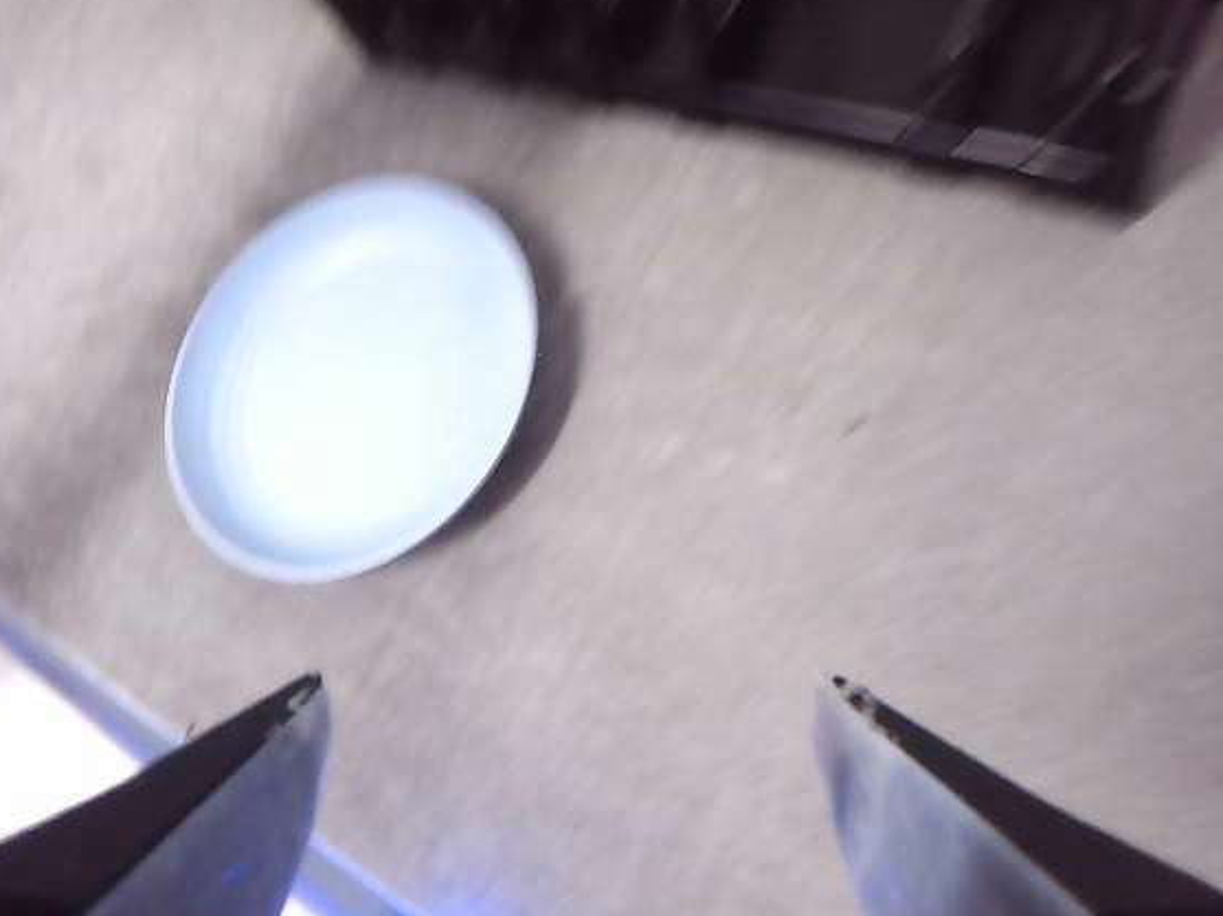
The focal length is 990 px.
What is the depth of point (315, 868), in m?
0.42
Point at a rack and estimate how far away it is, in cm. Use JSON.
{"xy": [791, 49], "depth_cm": 44.5}
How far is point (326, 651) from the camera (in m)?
0.45
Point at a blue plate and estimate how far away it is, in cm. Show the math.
Location: (354, 378)
Edge pixels: (255, 574), (449, 185)
Apparent size = sqrt((449 - 255)^2 + (574 - 185)^2) = 435 px
Actual size: about 20.2 cm
Distance = focal length * actual size / apparent size = 990 * 20.2 / 435 = 46.0 cm
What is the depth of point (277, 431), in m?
0.49
